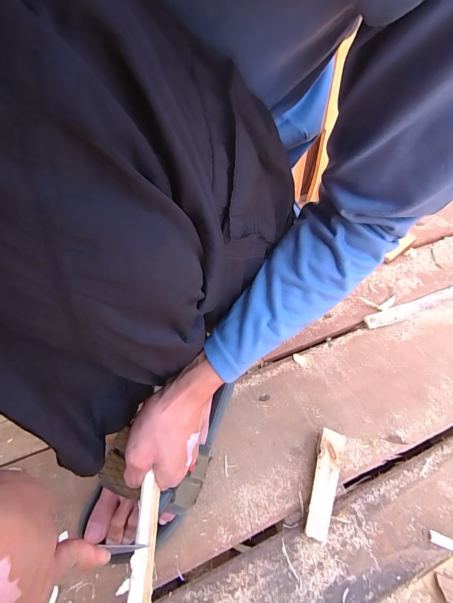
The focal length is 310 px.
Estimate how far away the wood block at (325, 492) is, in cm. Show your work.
Edge pixels: (334, 430), (312, 539)
Real size ≈ 13.3 cm
Apparent size = √((334 - 312)² + (539 - 430)²) = 111 px
Distance from the camera = focal length × real size / apparent size = 310 × 13.3 / 111 = 37.1 cm
